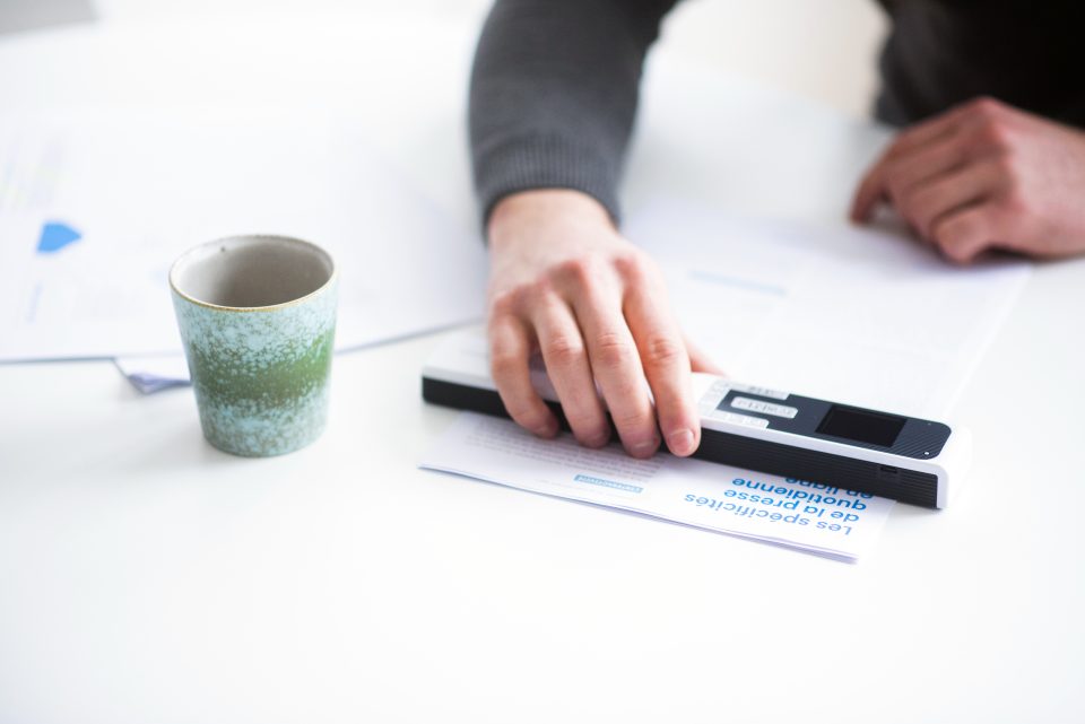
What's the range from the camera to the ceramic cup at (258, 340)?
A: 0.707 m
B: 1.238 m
A
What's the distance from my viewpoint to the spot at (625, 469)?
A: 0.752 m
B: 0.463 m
A
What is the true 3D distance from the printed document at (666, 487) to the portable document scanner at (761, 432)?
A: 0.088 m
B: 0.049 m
B
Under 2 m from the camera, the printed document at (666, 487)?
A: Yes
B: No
A
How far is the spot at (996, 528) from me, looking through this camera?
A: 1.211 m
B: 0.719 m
B
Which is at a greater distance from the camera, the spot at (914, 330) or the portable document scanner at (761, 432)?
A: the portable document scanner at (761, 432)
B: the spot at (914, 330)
B
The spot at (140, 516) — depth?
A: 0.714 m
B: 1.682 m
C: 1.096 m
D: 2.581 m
A
